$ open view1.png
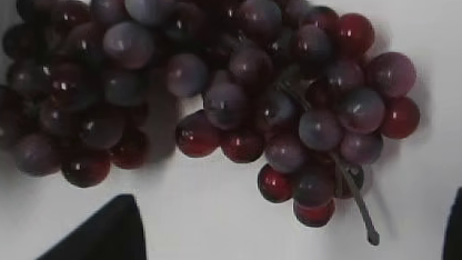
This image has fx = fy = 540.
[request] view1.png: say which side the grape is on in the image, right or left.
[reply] Right.
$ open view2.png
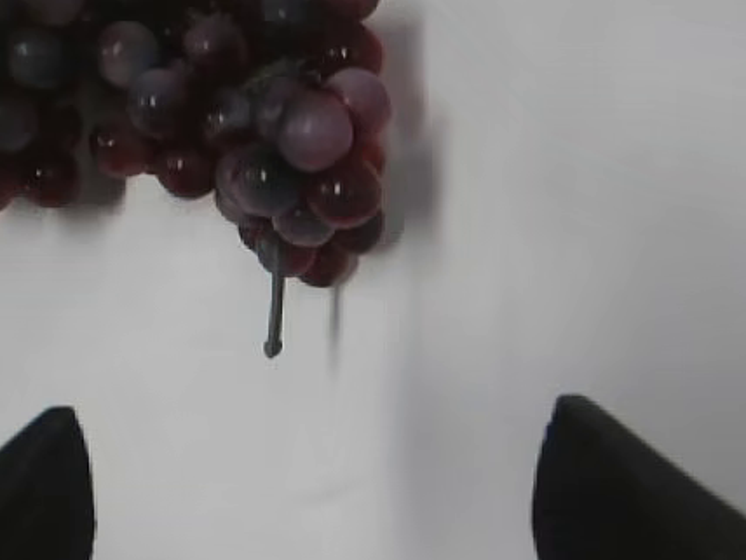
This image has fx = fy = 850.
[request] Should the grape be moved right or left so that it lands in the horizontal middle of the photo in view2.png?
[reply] Right.
